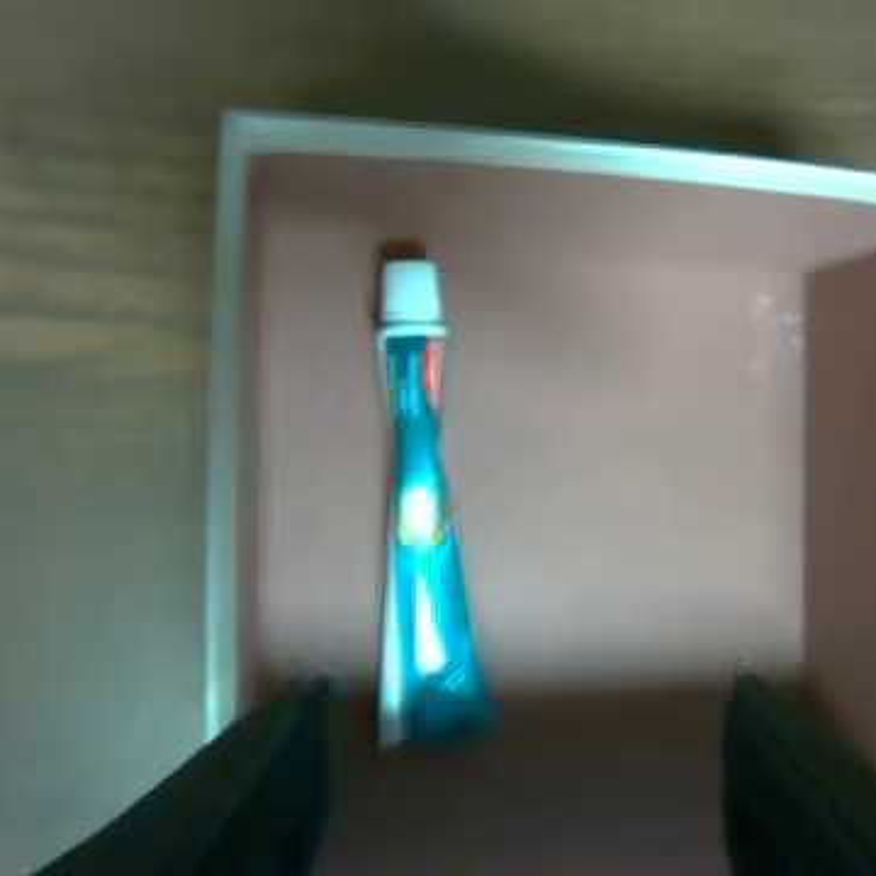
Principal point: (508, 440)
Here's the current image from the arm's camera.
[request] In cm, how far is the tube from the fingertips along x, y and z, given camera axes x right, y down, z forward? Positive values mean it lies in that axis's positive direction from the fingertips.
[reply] -2.8, 0.5, 15.5
